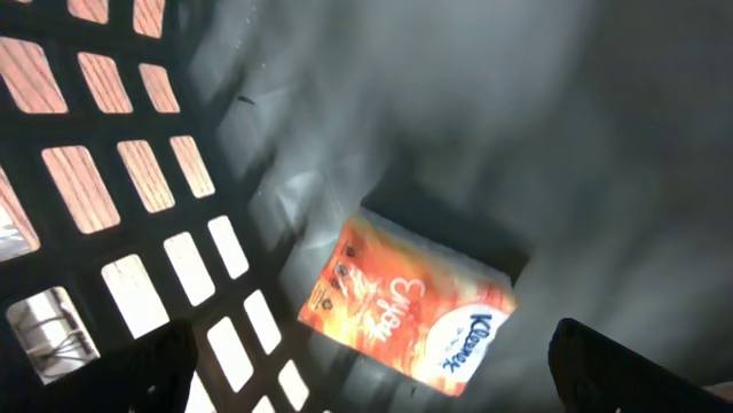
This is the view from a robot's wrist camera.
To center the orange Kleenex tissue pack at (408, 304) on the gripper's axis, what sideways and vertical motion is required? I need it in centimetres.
Shift 1.6 cm to the right and 2.3 cm down.

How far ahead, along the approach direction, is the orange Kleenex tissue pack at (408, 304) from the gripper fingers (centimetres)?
That'd be 3.9 cm.

